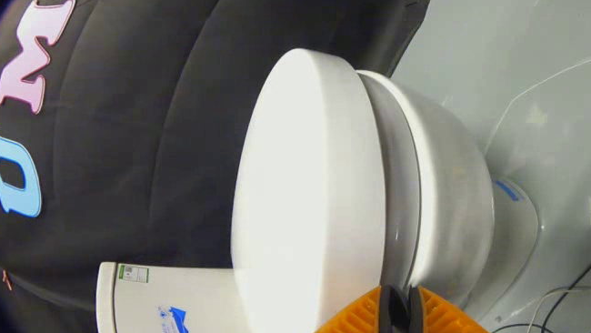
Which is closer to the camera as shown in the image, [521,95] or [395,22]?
[521,95]

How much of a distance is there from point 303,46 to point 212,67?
0.27 meters

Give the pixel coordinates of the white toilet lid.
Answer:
(308,196)

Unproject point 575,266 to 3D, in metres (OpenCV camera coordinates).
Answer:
(0.360, 0.163, 0.245)

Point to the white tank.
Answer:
(176, 332)

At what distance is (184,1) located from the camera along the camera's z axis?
628 mm

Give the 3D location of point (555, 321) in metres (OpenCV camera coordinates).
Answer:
(0.324, 0.254, 0.233)

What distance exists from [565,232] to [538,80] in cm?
31.0

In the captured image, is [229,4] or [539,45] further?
[229,4]

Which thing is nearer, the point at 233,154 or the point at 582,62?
the point at 582,62

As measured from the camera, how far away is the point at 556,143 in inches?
12.66

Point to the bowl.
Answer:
[454,196]

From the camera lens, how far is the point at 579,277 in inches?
8.94

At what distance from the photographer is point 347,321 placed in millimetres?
108

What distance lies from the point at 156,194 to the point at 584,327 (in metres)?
1.03

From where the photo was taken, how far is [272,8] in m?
0.72

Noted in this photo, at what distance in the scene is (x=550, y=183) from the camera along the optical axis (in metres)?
0.32

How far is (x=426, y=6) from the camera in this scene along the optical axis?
0.90 metres

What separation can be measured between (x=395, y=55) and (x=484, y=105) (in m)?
0.55

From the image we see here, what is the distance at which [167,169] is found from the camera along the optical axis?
2.731ft
